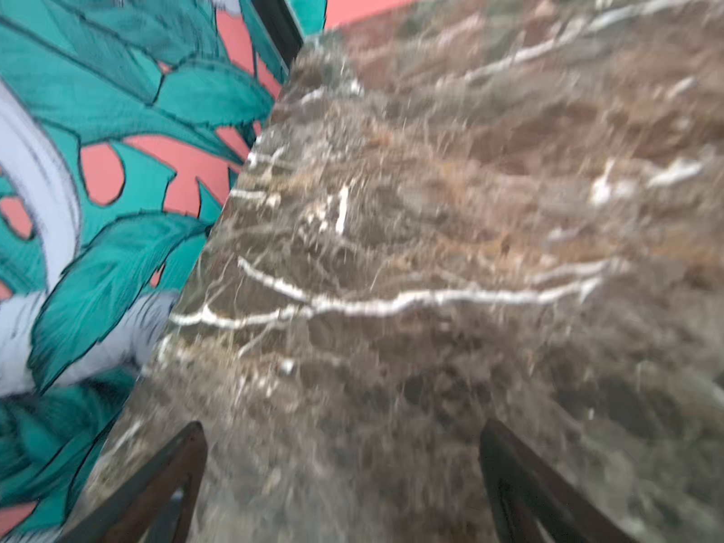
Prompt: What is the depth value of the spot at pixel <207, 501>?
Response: 16.5 cm

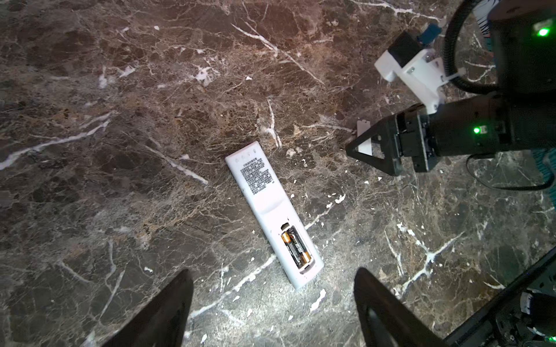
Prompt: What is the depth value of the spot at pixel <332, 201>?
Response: 29.7 cm

